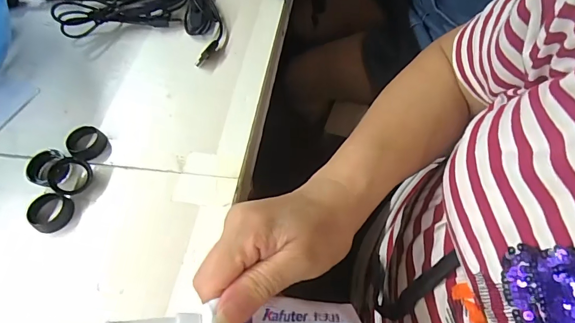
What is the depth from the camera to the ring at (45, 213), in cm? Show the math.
Opposite edges: (26, 213), (74, 213)
Physical size across the view ≈ 3.5 cm
Apparent size = 74 - 26 = 48 px
Focal length ≈ 380 px
Depth = focal length · physical size / apparent size = 380 · 3.5 / 48 = 27.7 cm
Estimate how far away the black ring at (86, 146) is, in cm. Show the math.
Opposite edges: (65, 143), (108, 143)
Physical size across the view ≈ 3.6 cm
Apparent size = 108 - 65 = 43 px
Depth = focal length · physical size / apparent size = 380 · 3.6 / 43 = 31.8 cm
